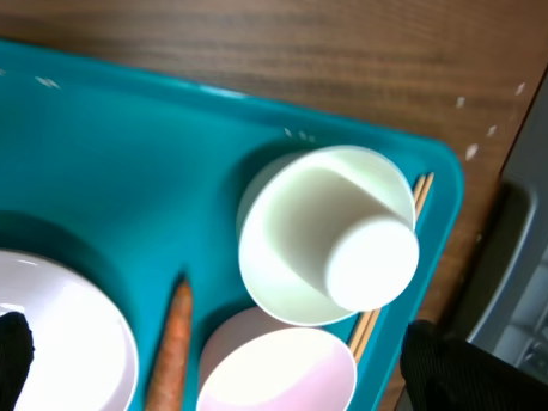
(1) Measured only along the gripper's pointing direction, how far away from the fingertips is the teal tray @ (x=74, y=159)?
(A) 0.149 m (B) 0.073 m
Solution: A
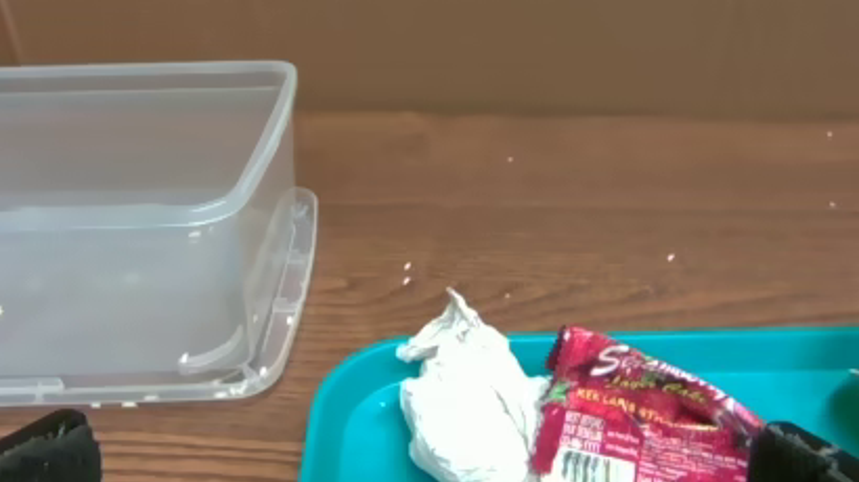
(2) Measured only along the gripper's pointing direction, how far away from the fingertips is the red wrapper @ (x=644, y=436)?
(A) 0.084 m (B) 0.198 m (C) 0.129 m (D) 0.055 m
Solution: C
